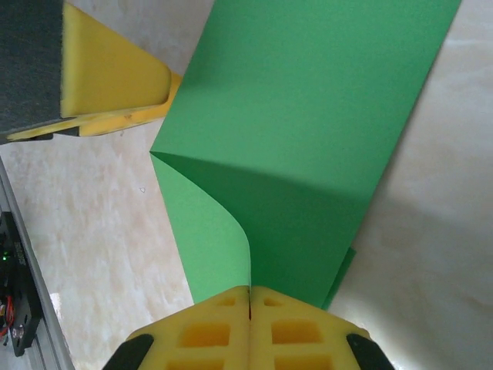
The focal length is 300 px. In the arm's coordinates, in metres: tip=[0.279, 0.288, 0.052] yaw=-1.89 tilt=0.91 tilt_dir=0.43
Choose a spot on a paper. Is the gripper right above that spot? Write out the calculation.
Paper: pixel (298, 92)
Spot straight below the gripper: (302, 289)
Error right in the picture ≈ 0.005 m
Error up in the picture ≈ 0.078 m
Picture right, in the arm's axes = (cos(yaw), sin(yaw)) = (cos(-1.89), sin(-1.89)) = (-0.314, -0.949)
Picture up, in the arm's axes = (-sin(yaw), cos(yaw)) = (0.949, -0.314)
Move = error right × picture right + error up × picture up = 0.005 × (-0.314, -0.949) + 0.078 × (0.949, -0.314) = (0.072, -0.029) m
Goal = tip + move = (0.279, 0.288) + (0.072, -0.029) = (0.351, 0.259) m
Length of the move = √(0.072² + (-0.029)²) = 0.078 m
Lined up (within 0.02 m)? 0.078 ≥ 0.02, so no
